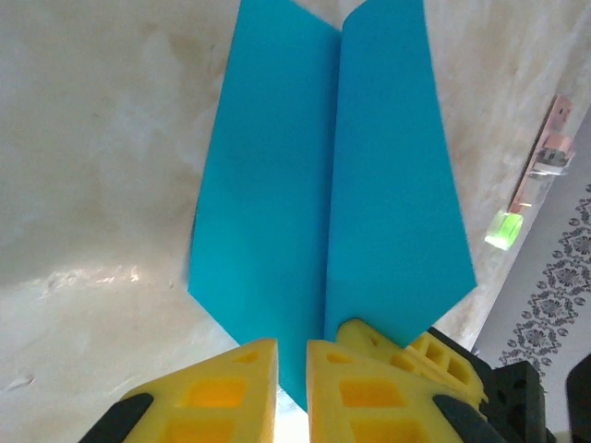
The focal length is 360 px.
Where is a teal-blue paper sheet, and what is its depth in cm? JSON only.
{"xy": [270, 274], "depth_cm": 15.4}
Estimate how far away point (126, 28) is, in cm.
8.6
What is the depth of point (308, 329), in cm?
17.9
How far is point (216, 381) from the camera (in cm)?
7.1
